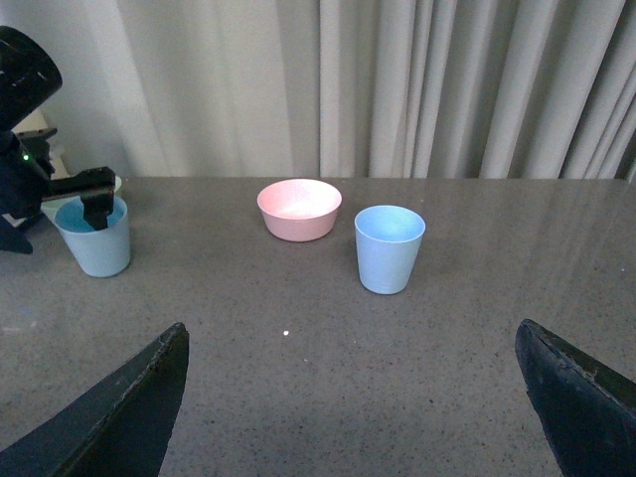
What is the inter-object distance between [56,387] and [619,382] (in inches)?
16.69

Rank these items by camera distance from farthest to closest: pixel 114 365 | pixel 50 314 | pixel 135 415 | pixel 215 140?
pixel 215 140 → pixel 50 314 → pixel 114 365 → pixel 135 415

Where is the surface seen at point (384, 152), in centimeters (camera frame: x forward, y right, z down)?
(71.1, 11.8, -16.3)

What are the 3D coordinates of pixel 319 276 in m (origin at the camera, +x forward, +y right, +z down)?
(0.492, 0.001, 0.042)

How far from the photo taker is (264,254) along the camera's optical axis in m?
0.531

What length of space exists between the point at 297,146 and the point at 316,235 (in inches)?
9.06

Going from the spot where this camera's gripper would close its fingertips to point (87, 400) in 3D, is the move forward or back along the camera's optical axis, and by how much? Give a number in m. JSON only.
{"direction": "back", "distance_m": 0.030}

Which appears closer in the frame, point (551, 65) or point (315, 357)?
point (315, 357)

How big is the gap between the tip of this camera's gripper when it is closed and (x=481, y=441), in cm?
28.3

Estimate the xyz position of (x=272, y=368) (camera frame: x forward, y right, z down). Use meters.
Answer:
(0.375, -0.043, 0.119)

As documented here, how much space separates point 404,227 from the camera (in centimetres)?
46.5

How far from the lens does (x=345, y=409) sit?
13.37 inches

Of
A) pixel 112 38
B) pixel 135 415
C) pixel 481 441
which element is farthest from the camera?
pixel 112 38

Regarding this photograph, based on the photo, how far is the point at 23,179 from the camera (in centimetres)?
34.2

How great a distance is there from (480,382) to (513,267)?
20.2 cm

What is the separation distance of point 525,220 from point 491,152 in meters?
0.176

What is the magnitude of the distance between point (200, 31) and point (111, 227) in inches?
14.02

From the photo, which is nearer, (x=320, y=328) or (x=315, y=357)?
(x=315, y=357)

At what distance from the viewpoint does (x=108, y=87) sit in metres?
0.654

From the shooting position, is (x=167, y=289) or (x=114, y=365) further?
(x=167, y=289)

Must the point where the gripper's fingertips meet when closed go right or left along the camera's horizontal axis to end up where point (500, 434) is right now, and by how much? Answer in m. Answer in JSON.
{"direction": "right", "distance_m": 0.141}

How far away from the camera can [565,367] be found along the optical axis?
8.1 cm

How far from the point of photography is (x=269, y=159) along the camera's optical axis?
0.735m

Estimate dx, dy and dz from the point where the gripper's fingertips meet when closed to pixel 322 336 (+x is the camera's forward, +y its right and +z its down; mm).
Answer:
(309, -4, 74)

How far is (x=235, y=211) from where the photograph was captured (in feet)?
2.071

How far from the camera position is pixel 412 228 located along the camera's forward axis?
0.452m

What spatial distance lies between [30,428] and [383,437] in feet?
0.954
